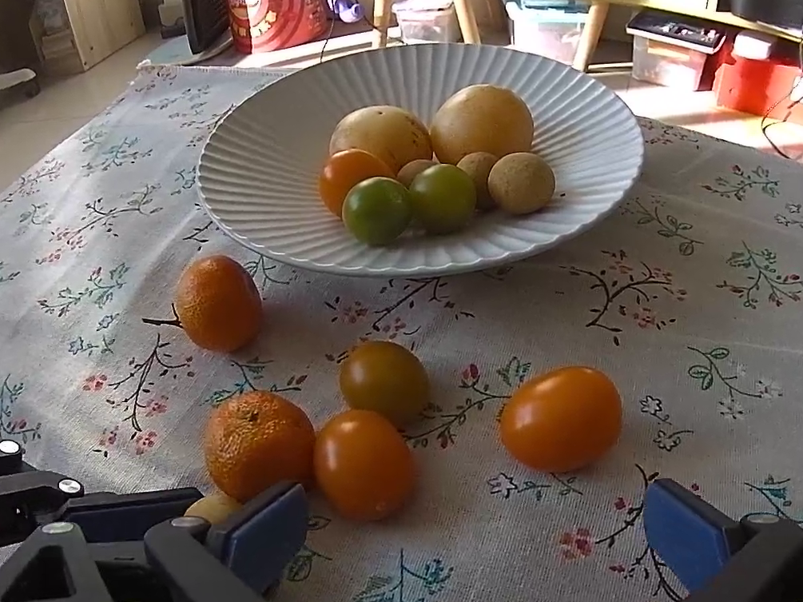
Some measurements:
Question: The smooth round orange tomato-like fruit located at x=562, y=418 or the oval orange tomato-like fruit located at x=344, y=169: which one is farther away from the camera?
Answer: the oval orange tomato-like fruit

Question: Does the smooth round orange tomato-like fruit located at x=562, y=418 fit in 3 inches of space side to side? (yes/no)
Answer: yes

